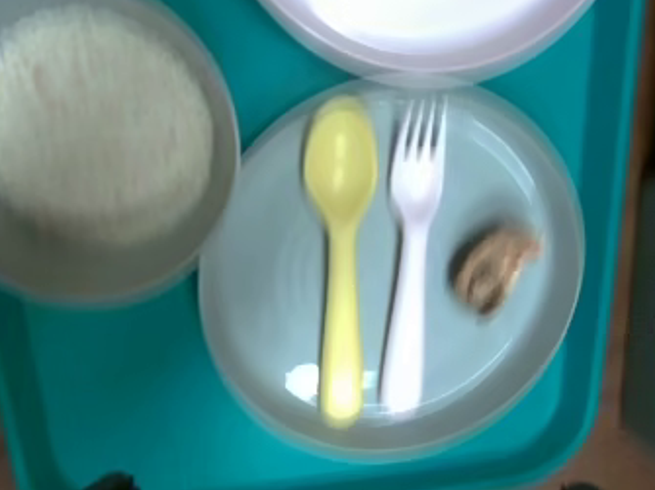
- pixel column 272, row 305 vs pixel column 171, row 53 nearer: pixel column 171, row 53
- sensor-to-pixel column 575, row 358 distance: 342 millimetres
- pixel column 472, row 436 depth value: 351 millimetres
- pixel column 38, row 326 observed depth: 300 millimetres
